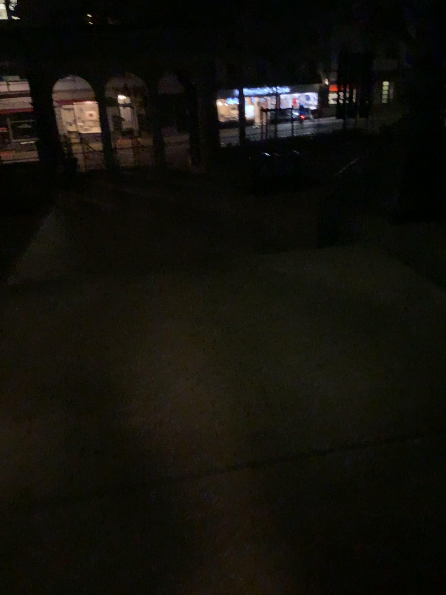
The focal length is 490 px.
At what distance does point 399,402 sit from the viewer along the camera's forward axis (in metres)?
2.36

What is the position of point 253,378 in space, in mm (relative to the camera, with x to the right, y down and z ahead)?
(165, 465, 2617)

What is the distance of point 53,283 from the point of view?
3967mm

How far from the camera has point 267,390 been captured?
2.51m

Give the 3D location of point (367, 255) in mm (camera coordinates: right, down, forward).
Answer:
(1228, -299, 4188)

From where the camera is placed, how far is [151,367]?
277 cm

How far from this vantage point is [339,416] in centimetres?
229

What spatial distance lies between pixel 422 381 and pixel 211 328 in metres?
1.29

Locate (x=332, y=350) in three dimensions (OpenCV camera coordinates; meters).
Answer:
(0.63, 0.34, 2.82)

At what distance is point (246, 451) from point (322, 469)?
0.33 metres

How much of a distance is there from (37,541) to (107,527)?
0.24 metres

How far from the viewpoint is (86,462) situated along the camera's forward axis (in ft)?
6.88

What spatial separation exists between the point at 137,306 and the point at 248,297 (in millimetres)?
795

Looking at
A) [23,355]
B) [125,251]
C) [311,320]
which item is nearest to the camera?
[23,355]

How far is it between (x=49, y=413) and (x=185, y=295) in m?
1.47

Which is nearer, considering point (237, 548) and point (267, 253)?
point (237, 548)

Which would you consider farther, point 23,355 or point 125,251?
point 125,251

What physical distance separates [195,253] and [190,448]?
2608 mm

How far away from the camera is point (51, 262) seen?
4453 millimetres

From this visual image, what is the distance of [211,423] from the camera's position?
2.30 metres

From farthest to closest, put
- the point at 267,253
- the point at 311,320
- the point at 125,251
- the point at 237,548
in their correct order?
the point at 125,251 → the point at 267,253 → the point at 311,320 → the point at 237,548

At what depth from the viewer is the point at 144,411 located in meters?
2.40
